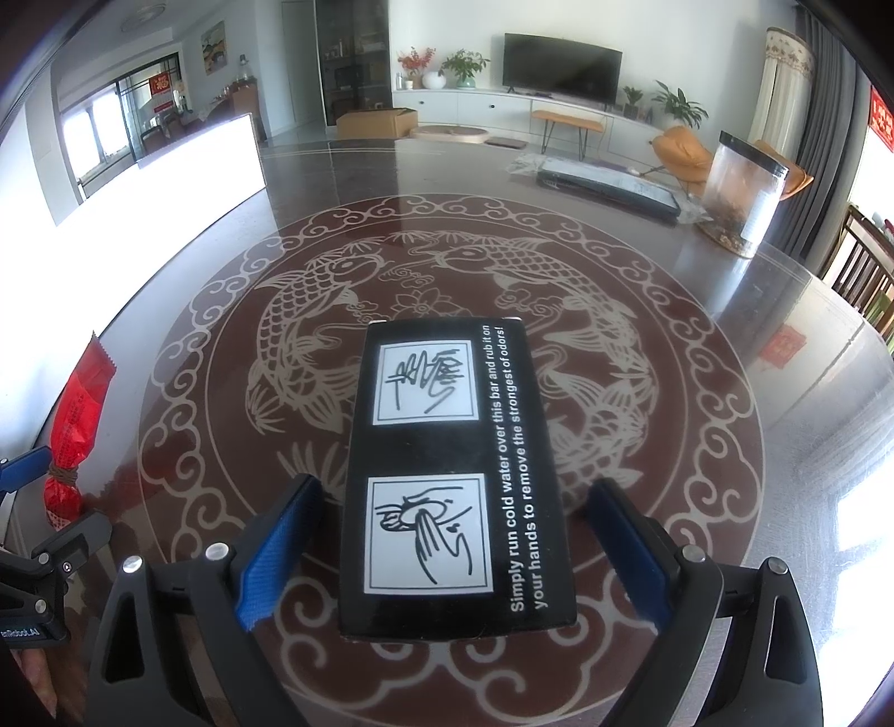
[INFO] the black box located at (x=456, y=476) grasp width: 6 cm
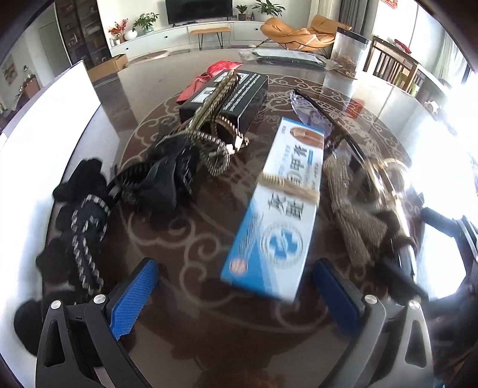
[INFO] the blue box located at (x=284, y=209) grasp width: 4 cm
